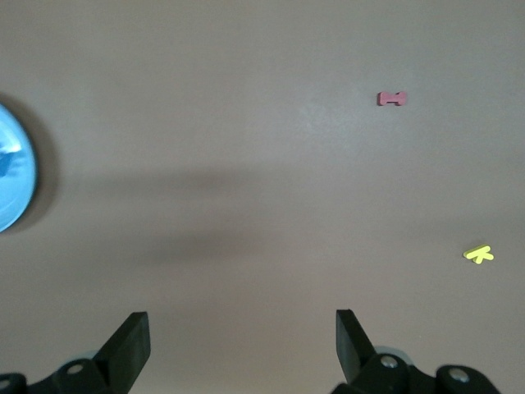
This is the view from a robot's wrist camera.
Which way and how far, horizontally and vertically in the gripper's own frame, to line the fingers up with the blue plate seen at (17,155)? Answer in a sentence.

To line the gripper up with the blue plate seen at (17,155) in its own frame, it should move 29.5 centimeters left and 8.6 centimeters up.

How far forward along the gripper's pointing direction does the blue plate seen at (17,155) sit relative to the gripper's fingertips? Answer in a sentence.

The approach-axis offset between the TCP and the blue plate seen at (17,155) is 24.2 centimeters.

